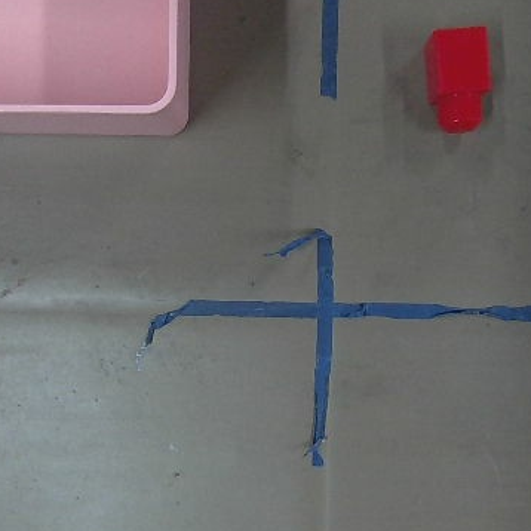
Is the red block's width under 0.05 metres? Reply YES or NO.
YES.
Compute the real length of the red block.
My estimate is 0.059 metres.
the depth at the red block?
Its depth is about 0.401 metres.
